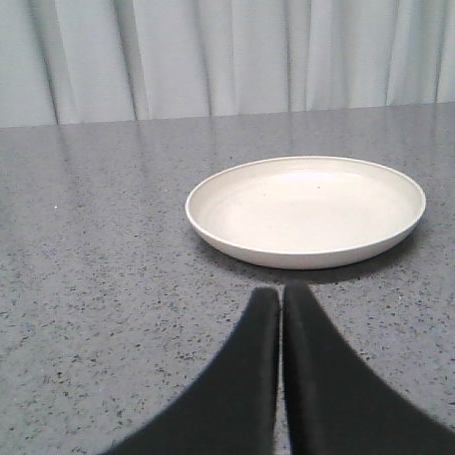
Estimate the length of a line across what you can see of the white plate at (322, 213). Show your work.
Real size: about 18.5 cm
Edges: (187, 213), (422, 213)
Size in the image = 422 - 187 = 235 px
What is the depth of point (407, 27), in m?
0.76
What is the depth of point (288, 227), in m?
0.41
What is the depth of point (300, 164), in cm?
50.4
